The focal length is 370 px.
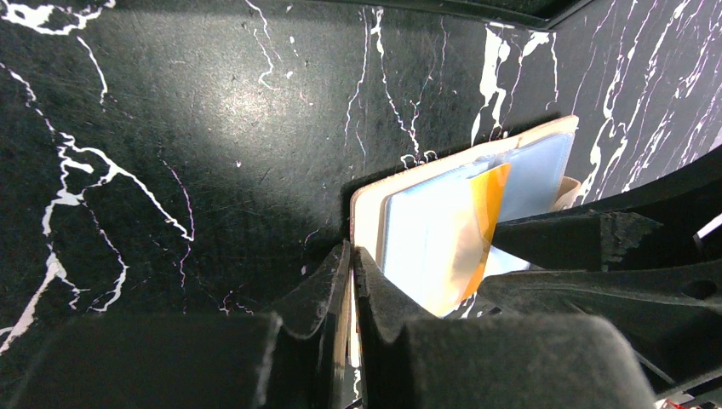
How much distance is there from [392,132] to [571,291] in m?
0.103

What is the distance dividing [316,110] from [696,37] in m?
0.339

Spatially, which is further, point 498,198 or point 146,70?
point 498,198

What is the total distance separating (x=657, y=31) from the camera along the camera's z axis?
0.781 ft

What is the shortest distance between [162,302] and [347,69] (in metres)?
0.092

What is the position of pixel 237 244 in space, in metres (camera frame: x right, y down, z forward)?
(-0.038, 0.012, 0.120)

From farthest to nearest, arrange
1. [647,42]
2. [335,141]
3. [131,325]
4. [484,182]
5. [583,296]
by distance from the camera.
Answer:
[647,42] → [484,182] → [583,296] → [335,141] → [131,325]

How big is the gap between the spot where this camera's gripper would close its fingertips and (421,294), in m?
0.059

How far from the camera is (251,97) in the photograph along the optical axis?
0.332 feet

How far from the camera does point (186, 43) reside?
8.6 centimetres

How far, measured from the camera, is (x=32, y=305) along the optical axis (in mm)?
91

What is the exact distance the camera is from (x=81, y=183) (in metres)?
0.086

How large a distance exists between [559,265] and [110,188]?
21.0cm

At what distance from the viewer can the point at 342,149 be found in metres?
0.128

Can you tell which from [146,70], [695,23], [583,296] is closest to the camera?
[146,70]

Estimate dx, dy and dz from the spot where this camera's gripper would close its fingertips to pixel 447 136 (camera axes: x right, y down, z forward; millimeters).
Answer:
(42, -48, 9)

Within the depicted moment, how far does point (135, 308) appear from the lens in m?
0.108

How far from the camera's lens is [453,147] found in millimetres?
164

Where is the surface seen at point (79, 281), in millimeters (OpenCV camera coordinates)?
(-72, 19, 95)

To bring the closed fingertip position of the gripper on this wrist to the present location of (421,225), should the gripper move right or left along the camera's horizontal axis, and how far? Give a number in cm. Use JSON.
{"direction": "right", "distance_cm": 3.2}

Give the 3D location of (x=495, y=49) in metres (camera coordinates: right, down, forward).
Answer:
(0.058, -0.066, 0.152)

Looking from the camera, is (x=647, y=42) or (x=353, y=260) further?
(x=647, y=42)

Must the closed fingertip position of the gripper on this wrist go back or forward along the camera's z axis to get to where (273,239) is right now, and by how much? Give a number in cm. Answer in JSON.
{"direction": "back", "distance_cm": 2.2}

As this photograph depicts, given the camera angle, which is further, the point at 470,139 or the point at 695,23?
the point at 695,23

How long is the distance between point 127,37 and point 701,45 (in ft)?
1.360

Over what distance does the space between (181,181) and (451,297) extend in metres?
0.160

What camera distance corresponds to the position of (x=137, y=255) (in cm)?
10.2
